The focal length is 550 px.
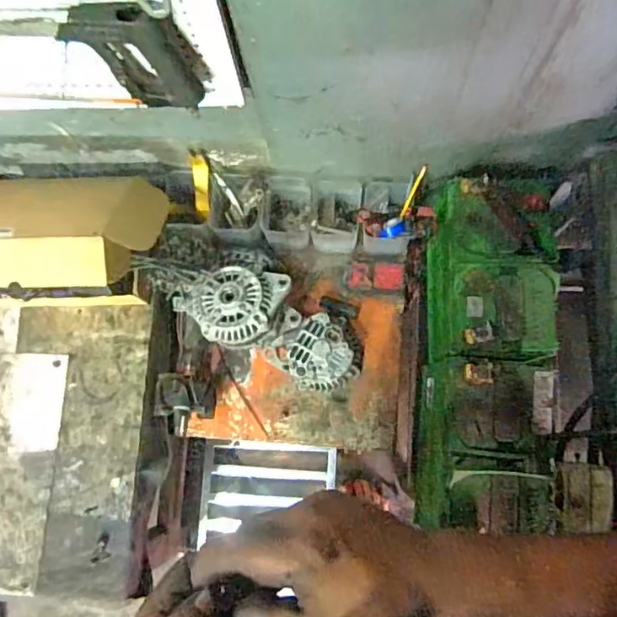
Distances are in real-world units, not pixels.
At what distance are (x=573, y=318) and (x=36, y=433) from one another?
91.0cm

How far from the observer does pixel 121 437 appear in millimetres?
922

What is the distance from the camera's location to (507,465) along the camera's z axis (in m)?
0.837

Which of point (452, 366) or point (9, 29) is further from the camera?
point (452, 366)

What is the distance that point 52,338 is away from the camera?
0.980 m

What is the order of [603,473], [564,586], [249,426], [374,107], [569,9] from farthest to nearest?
1. [249,426]
2. [374,107]
3. [603,473]
4. [569,9]
5. [564,586]

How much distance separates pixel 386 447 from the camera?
3.188ft

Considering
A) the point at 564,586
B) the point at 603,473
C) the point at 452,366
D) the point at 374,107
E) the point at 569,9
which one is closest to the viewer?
the point at 564,586

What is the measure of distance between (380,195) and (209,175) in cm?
30.9

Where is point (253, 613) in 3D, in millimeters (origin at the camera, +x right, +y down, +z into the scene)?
(-35, 194, 334)

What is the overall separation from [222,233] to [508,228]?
50.0cm

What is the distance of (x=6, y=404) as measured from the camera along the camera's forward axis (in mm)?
946

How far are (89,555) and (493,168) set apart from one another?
0.919 m

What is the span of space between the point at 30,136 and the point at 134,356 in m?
0.407

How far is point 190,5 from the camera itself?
605 mm

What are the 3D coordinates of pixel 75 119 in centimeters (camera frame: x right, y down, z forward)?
(-37.7, -30.2, 92.1)

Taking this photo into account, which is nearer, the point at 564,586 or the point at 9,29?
the point at 564,586

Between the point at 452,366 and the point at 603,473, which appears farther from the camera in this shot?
the point at 452,366

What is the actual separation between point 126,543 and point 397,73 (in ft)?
2.689

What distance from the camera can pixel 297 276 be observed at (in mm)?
1063

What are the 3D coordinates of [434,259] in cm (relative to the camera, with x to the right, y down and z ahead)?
(23.8, -8.9, 104.2)

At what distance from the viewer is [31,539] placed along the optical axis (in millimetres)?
895

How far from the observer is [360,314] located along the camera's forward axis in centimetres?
102.8
